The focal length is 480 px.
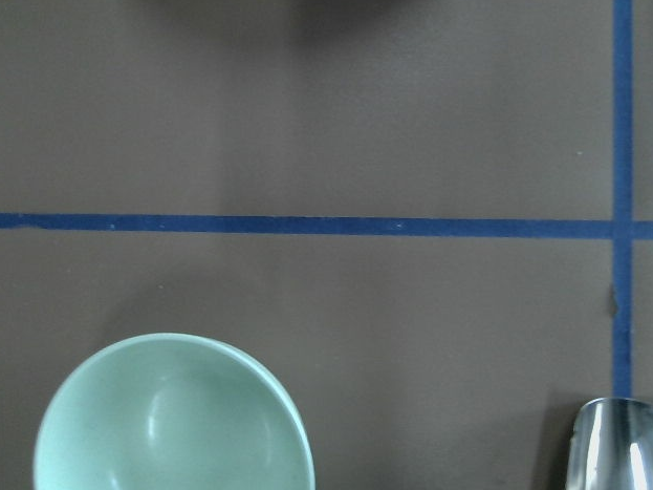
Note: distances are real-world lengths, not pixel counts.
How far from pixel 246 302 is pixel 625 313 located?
206 millimetres

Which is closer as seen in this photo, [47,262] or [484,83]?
[484,83]

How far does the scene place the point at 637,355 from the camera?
0.26 metres

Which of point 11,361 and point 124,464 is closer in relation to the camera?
point 124,464

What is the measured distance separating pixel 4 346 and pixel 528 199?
12.57 inches

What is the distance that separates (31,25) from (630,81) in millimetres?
349

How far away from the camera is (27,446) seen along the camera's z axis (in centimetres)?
29.1

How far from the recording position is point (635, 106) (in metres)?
0.26

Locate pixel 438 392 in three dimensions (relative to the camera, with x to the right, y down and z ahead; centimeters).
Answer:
(6.2, 8.1, 26.7)

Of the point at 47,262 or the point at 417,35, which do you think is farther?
the point at 47,262

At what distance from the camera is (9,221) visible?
295 millimetres

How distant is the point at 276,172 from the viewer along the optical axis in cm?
27.8

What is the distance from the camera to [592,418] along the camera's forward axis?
24.9 cm

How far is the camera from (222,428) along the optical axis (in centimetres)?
27.0

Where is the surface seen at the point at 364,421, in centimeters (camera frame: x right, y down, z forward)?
(2.1, 9.8, 27.1)

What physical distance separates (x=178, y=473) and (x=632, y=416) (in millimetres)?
243

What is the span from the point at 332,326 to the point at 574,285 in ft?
0.44

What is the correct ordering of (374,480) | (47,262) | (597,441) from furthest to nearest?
(47,262)
(374,480)
(597,441)

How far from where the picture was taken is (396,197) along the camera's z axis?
0.889ft

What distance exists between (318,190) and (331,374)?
10.4cm

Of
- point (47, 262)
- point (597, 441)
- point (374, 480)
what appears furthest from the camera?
point (47, 262)

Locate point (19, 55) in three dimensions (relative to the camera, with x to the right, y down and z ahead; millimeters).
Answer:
(-189, -117, 297)

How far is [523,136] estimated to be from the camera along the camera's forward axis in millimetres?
265
